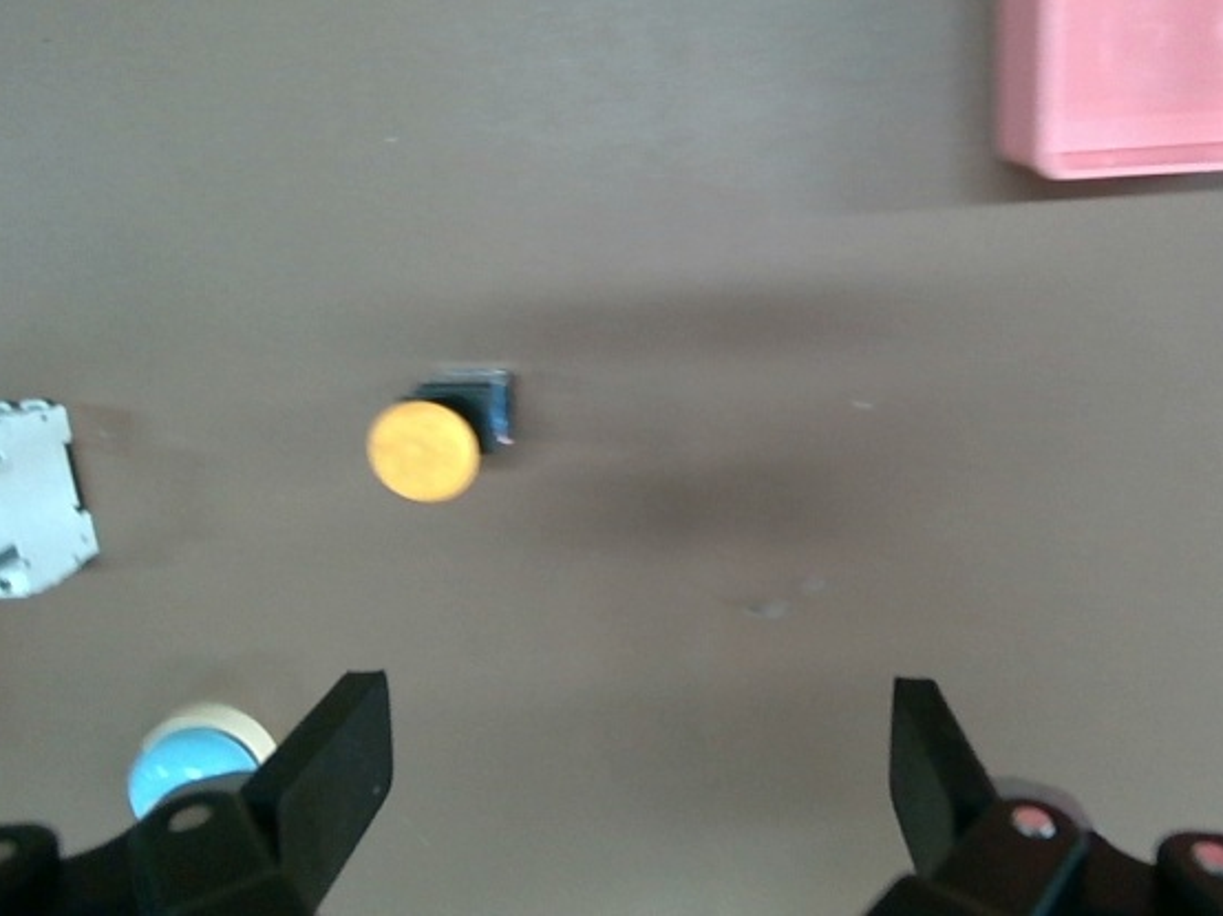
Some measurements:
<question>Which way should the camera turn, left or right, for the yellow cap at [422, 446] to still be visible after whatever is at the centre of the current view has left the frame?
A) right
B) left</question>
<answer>B</answer>
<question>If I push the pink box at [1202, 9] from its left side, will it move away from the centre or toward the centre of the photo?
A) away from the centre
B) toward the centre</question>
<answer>A</answer>
